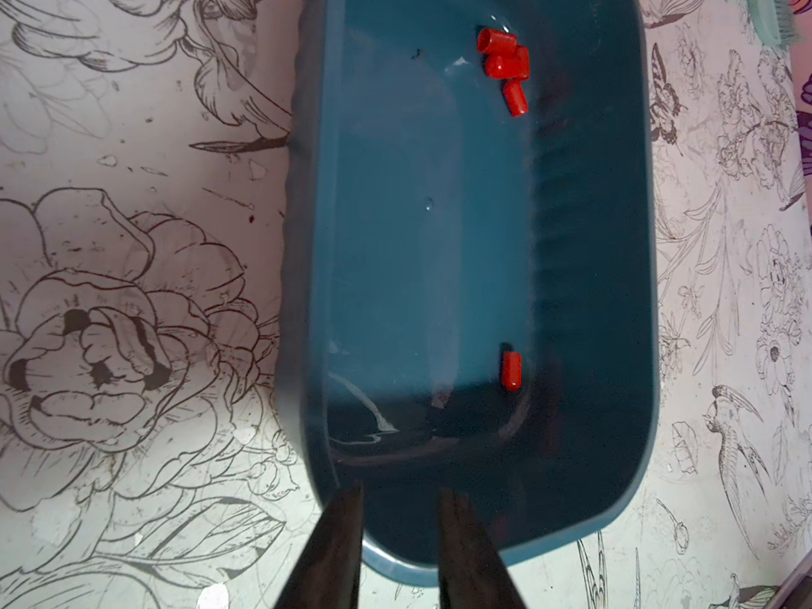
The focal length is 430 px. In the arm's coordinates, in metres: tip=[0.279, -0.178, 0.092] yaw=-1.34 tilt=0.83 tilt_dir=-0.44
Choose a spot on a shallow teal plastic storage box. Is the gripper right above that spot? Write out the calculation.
Shallow teal plastic storage box: pixel (468, 227)
Spot straight below the gripper: (279, 444)
Gap right in the picture: about 0.091 m
Gap up in the picture: about 0.089 m
Picture right, in the arm's axes = (cos(yaw), sin(yaw)) = (cos(-1.34), sin(-1.34)) = (0.229, -0.973)
Picture up, in the arm's axes = (-sin(yaw), cos(yaw)) = (0.973, 0.229)
Move = gap right * picture right + gap up * picture up = 0.091 * (0.229, -0.973) + 0.089 * (0.973, 0.229) = (0.107, -0.068) m
Target = tip + move = (0.279, -0.178) + (0.107, -0.068) = (0.386, -0.246) m
Length of the move = sqrt(0.107^2 + (-0.068)^2) = 0.127 m
Lined up (within 0.02 m)? 0.127 >= 0.02, so no
